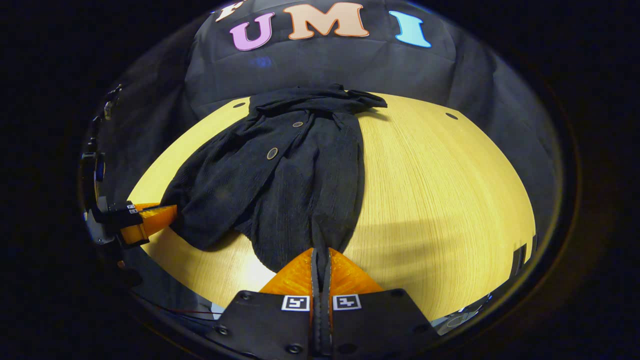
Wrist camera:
Can you see whether the spot at x=209, y=118 or the spot at x=309, y=134 is farther from the camera?
=> Of the spot at x=209, y=118 and the spot at x=309, y=134, the one farther from the camera is the spot at x=209, y=118.
Can you see whether the spot at x=237, y=80 or the spot at x=360, y=262 is farther from the camera?
=> Of the spot at x=237, y=80 and the spot at x=360, y=262, the one farther from the camera is the spot at x=237, y=80.
Can you see whether the spot at x=347, y=117 or the spot at x=199, y=286 is farther from the camera?
=> Of the spot at x=347, y=117 and the spot at x=199, y=286, the one farther from the camera is the spot at x=347, y=117.
Need depth of the spot at x=302, y=200 from the camera. [inches]
=> The depth at the spot at x=302, y=200 is 7.4 inches.
